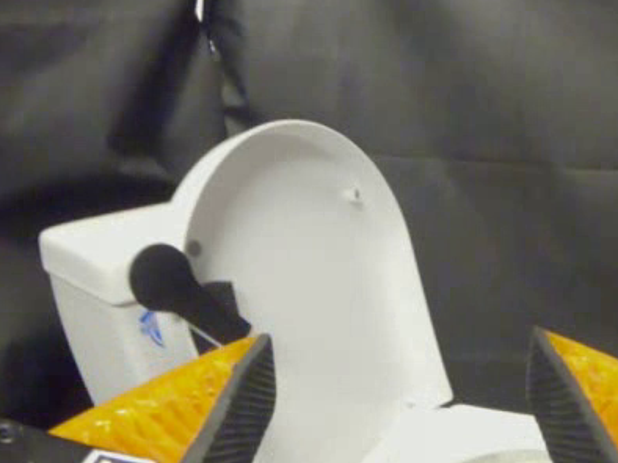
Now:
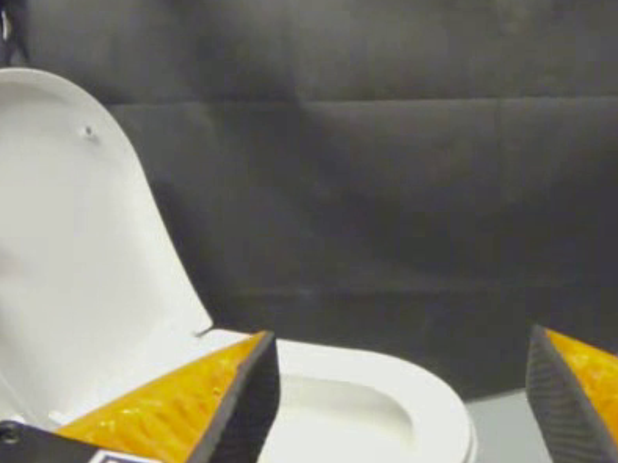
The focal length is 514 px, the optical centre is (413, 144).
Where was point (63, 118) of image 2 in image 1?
[331, 178]
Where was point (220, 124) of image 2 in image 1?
[466, 182]
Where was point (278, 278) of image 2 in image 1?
[495, 344]
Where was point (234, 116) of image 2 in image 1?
[483, 175]
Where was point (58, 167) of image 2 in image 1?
[318, 232]
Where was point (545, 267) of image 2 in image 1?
out of view
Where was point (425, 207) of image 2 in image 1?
out of view
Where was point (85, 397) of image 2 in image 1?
out of view
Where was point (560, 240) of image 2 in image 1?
out of view
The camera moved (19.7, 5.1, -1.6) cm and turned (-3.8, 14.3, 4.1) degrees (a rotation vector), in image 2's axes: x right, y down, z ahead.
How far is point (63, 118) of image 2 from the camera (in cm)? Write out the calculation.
Match in image 1: (331, 178)
Lens distortion: too large to triangulate
Depth ≈ 49.9 cm
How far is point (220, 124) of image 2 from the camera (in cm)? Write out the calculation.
Match in image 1: (466, 182)
Lens distortion: too large to triangulate
Depth ≈ 77.5 cm
